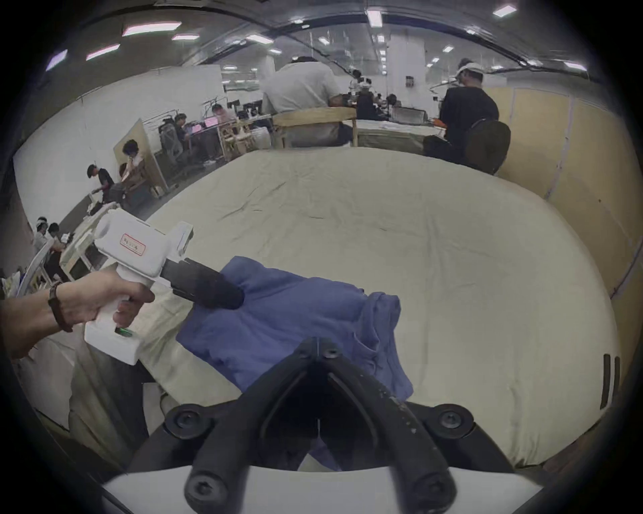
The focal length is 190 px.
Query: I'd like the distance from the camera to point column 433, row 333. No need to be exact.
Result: 9 inches
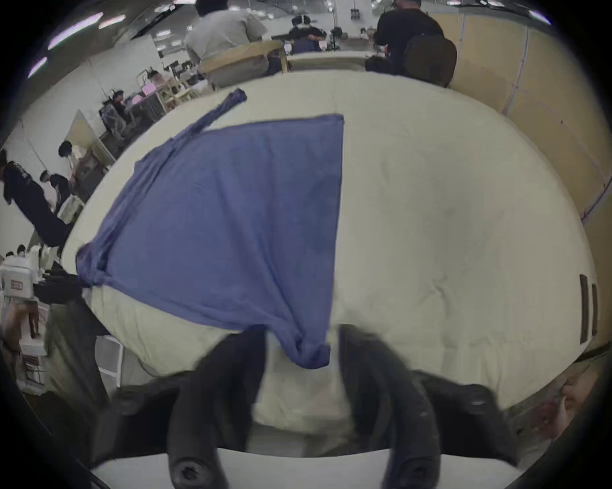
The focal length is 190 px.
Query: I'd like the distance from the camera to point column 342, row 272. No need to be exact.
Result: 6 inches
